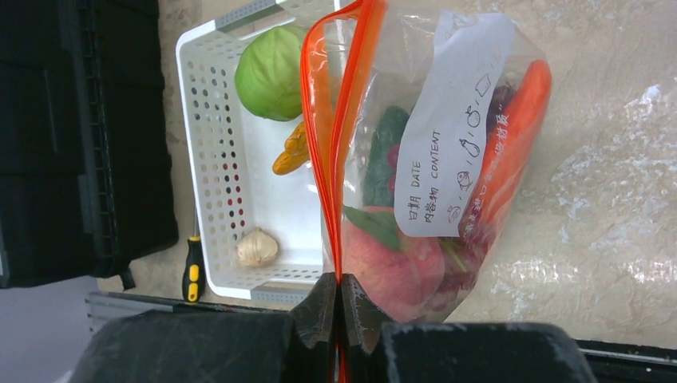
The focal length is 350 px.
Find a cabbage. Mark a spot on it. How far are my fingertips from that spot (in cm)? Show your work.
Where the fingertips would meet: pixel (339, 281), depth: about 14.6 cm
Cabbage: pixel (269, 67), depth: about 32.2 cm
Ahead = object depth - fingertip depth = 32.2 - 14.6 = 17.6 cm
Right of the fingertips: about -6.8 cm
Down from the fingertips: about -15.6 cm
Total distance = sqrt(ahead^2 + right^2 + down^2) = sqrt(17.6^2 + (-6.8)^2 + (-15.6)^2) = 24.5 cm
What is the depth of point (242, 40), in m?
0.38
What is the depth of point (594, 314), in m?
0.30
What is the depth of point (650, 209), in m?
0.28
